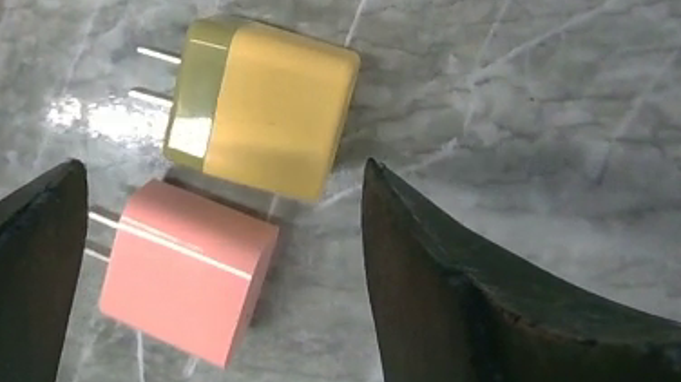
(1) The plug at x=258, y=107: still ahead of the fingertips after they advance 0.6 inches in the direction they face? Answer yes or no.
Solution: Yes
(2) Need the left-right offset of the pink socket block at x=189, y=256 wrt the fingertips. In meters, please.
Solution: About 0.010 meters to the left, I think.
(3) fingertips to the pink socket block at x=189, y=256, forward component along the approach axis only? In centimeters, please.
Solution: I'd say 1.1 centimeters.
